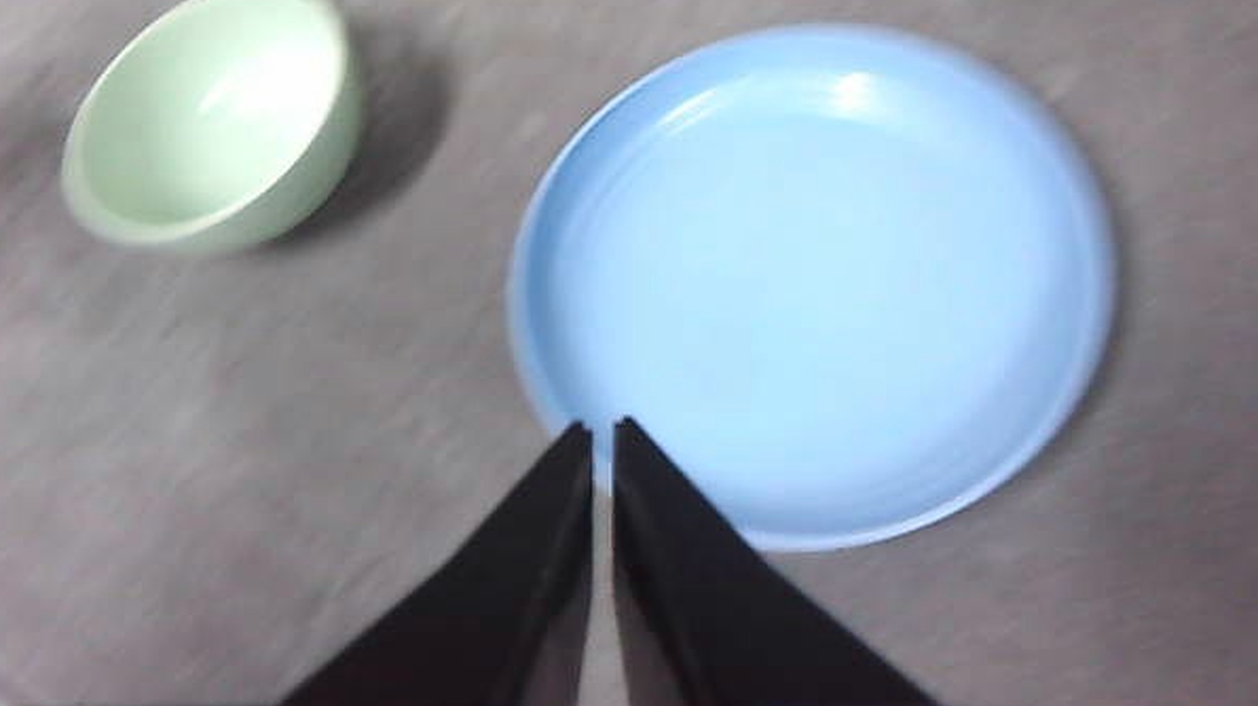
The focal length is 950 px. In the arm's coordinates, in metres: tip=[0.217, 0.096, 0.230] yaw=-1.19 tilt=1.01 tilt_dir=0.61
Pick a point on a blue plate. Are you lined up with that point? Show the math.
Blue plate: at (819, 252)
Spot straight below the gripper: (829, 697)
Error right in the picture ≈ 0.017 m
Error up in the picture ≈ 0.147 m
Picture right, in the arm's axes = (cos(yaw), sin(yaw)) = (cos(-1.19), sin(-1.19)) = (0.372, -0.928)
Picture up, in the arm's axes = (-sin(yaw), cos(yaw)) = (0.928, 0.372)
Move = error right × picture right + error up × picture up = 0.017 × (0.372, -0.928) + 0.147 × (0.928, 0.372) = (0.143, 0.039) m
New position = tip + move = (0.217, 0.096) + (0.143, 0.039) = (0.360, 0.135) m
Length of the move = √(0.143² + 0.039²) = 0.148 m
Lined up (within 0.02 m)? 0.148 ≥ 0.02, so no
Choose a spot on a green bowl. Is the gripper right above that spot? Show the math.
Green bowl: at (212, 136)
Spot straight below the gripper: (829, 697)
Error right in the picture ≈ -0.265 m
Error up in the picture ≈ 0.257 m
Picture right, in the arm's axes = (cos(yaw), sin(yaw)) = (cos(-1.19), sin(-1.19)) = (0.372, -0.928)
Picture up, in the arm's axes = (-sin(yaw), cos(yaw)) = (0.928, 0.372)
Move = error right × picture right + error up × picture up = -0.265 × (0.372, -0.928) + 0.257 × (0.928, 0.372) = (0.140, 0.342) m
New position = tip + move = (0.217, 0.096) + (0.140, 0.342) = (0.357, 0.438) m
Length of the move = √(0.140² + 0.342²) = 0.370 m
Lined up (within 0.02 m)? 0.370 ≥ 0.02, so no
